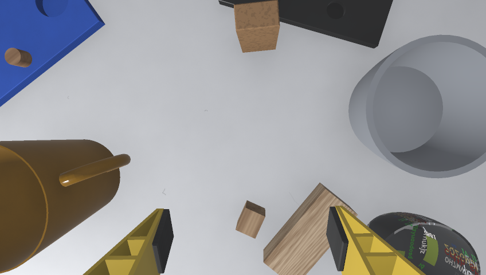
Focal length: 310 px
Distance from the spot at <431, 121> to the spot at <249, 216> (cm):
19
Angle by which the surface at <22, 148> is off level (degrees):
87
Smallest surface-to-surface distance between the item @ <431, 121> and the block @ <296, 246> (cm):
5
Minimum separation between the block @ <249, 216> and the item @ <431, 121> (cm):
11
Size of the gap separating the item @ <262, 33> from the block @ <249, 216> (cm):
14
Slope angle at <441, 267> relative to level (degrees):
77
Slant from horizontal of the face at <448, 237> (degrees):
82
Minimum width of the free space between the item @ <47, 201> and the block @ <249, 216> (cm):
11
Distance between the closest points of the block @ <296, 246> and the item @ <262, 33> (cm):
13
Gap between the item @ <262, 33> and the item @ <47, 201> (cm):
13
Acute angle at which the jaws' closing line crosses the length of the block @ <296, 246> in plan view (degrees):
50
